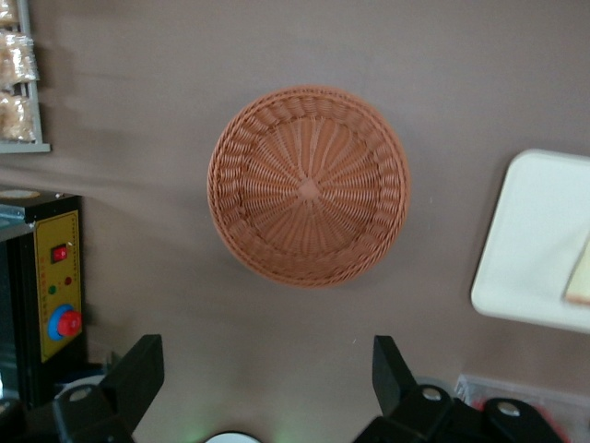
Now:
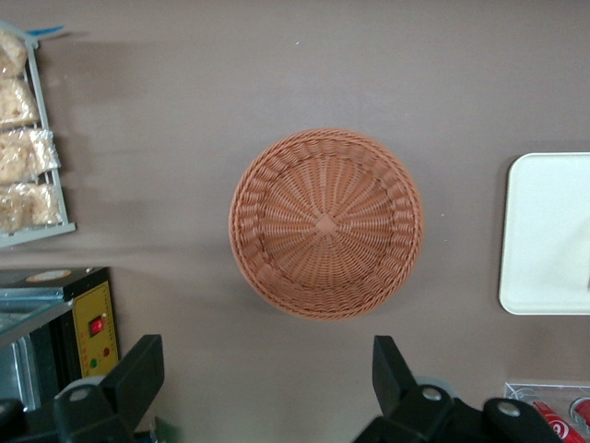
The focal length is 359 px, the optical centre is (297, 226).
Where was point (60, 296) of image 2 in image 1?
[21, 217]
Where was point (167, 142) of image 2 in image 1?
[156, 74]
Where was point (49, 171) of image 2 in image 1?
[26, 82]
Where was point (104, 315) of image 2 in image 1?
[70, 244]
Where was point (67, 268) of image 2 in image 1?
[36, 189]
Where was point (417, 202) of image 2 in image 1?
[405, 182]
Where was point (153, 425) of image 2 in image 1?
[108, 359]
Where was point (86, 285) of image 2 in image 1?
[52, 210]
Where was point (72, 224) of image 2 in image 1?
[47, 145]
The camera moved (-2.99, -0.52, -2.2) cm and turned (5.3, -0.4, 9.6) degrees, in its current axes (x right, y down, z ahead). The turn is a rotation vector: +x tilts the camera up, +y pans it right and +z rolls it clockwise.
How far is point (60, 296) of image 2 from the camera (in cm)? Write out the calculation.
Same point in image 1: (21, 217)
Lens distortion: small
Without the rotation = (21, 217) rotated by (-5.3, 0.4, -9.6) degrees = (28, 296)
Shift in x = 28 - 60 = -32 px
Pixels from centre = 28 - 297 = -269 px
Depth = (focal length * move right - pixels from centre * move ahead) / shift = (359 * (-2.99) - (-269) * (-2.2)) / (-32) = (-1073.41 - 591.8) / (-32) = -1665.21 / (-32) = 52.0 cm
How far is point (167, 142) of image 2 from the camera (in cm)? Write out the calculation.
Same point in image 1: (156, 74)
Lens distortion: small
Without the rotation = (156, 74) rotated by (-5.3, 0.4, -9.6) degrees = (143, 136)
Shift in x = 143 - 167 = -24 px
Pixels from centre = 143 - 297 = -154 px
Depth = (focal length * move right - pixels from centre * move ahead) / shift = (359 * (-2.99) - (-154) * (-2.2)) / (-24) = (-1073.41 - 338.8) / (-24) = -1412.21 / (-24) = 58.8 cm
